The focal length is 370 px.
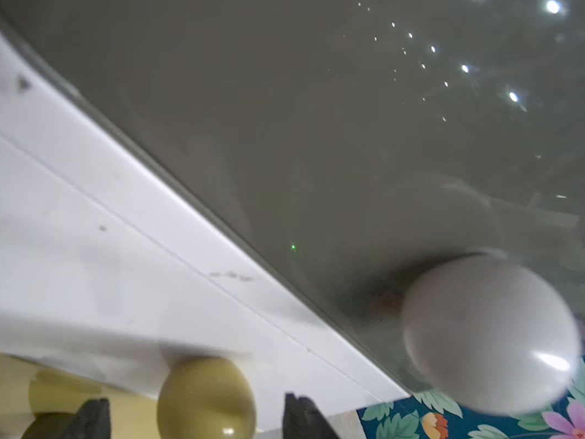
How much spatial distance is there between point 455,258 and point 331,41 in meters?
0.055

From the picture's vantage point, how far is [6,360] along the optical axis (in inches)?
3.29

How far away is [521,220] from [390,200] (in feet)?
0.091

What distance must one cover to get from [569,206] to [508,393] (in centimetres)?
3.3

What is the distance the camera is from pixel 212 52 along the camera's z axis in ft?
0.137

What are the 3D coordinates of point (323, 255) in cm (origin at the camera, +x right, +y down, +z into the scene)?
(0.5, 0.6, 7.5)

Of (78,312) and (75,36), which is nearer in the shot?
(75,36)

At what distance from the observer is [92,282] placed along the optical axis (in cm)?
6.5

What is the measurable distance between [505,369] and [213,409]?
62 millimetres

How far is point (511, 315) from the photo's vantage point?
0.077 meters

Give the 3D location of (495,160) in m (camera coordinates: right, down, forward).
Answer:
(0.030, -0.009, 0.065)

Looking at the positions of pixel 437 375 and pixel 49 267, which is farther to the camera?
pixel 437 375

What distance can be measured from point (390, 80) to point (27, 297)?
74 millimetres

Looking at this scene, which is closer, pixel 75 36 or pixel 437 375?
pixel 75 36

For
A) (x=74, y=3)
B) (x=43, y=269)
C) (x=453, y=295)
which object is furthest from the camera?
(x=453, y=295)

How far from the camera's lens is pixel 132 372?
10.1cm

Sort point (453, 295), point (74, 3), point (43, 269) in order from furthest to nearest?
point (453, 295) > point (43, 269) > point (74, 3)

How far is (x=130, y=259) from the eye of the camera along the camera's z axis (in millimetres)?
63

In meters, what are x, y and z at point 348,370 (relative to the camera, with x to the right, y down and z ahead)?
(0.016, 0.045, 0.125)

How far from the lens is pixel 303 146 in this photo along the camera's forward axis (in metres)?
0.054

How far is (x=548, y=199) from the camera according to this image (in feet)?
0.248

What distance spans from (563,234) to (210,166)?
0.233ft

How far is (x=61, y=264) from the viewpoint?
0.194 ft
